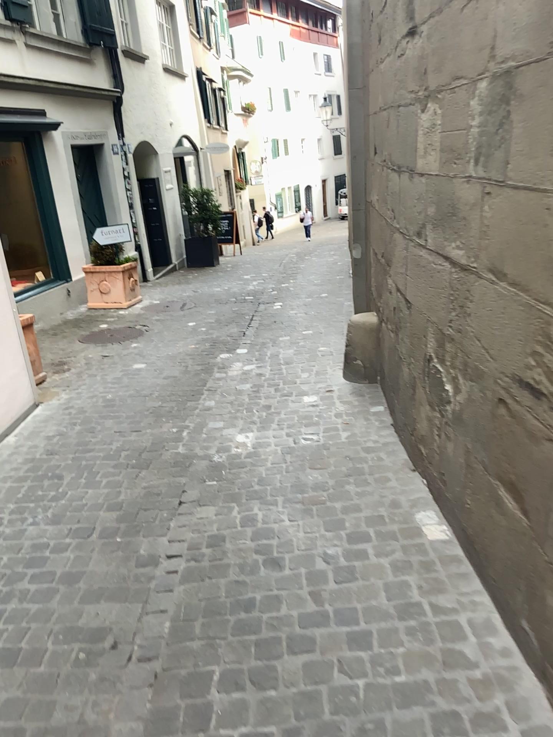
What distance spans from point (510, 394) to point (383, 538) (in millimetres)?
951

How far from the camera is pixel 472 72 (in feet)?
6.47

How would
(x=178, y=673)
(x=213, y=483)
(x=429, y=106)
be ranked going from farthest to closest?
(x=213, y=483)
(x=429, y=106)
(x=178, y=673)

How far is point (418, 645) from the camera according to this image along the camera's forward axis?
1.94 m

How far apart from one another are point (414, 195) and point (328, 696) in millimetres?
2050

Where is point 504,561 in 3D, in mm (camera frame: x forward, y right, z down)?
(1887, 705, 619)

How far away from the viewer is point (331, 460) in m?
3.23

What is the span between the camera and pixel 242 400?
166 inches

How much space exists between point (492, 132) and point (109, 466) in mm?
2537

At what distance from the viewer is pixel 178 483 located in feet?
10.4

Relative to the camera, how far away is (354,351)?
4.44 metres

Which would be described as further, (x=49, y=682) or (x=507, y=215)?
(x=49, y=682)

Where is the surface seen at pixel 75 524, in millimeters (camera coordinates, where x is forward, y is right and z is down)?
(2838, -928, 758)

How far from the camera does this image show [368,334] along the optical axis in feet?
14.3

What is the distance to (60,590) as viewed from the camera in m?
2.40

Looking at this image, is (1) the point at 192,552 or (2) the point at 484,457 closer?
(2) the point at 484,457

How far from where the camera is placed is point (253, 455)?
3398mm

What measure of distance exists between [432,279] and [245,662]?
163 centimetres

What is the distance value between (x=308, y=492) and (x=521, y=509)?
1.29 m

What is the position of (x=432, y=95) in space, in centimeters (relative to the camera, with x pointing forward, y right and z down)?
(243, 62, -105)

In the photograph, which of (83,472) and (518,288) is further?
(83,472)

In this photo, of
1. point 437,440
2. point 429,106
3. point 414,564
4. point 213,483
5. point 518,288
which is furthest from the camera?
point 213,483

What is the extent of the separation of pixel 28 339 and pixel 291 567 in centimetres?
290
